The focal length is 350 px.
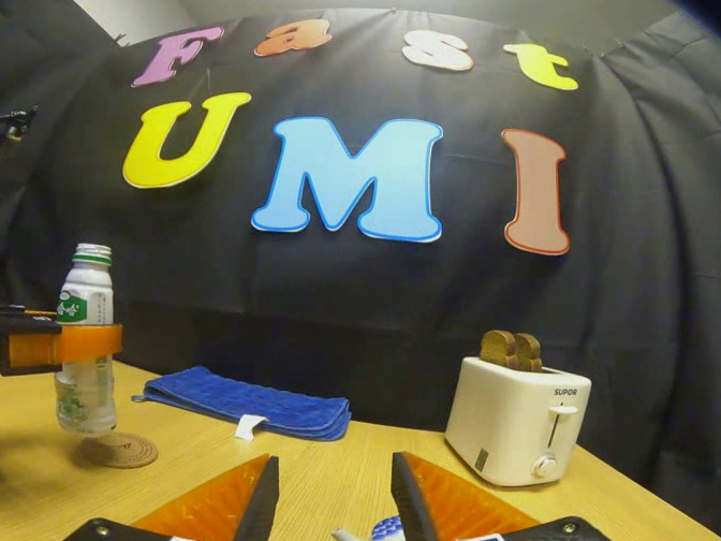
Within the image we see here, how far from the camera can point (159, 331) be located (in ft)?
2.004

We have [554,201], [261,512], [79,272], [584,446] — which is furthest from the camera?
[554,201]

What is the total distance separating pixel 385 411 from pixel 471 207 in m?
0.450

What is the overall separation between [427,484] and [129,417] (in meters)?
0.458

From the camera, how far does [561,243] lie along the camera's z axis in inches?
23.31

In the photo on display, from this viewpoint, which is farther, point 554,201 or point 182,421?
point 554,201

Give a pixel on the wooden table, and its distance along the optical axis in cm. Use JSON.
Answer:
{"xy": [323, 476], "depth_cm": 31.8}

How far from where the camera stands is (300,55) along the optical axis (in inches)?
30.77

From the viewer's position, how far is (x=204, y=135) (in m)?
0.670

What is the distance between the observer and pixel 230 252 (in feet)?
2.033

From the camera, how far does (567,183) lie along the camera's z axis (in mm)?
620

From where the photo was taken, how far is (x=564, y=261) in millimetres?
585

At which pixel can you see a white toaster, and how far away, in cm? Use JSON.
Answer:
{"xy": [519, 420], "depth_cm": 30.9}

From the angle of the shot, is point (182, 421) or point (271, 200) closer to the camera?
point (182, 421)

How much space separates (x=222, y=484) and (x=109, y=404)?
8.71 inches

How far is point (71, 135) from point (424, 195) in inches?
43.08

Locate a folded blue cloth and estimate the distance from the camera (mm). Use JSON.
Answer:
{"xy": [249, 403], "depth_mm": 480}

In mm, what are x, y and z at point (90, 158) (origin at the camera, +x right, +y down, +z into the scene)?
(-717, -387, 677)

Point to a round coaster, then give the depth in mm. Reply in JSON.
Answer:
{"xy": [119, 450], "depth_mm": 252}

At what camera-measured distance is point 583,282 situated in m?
0.572

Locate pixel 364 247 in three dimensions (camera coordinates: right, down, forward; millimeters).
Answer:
(7, -46, 601)
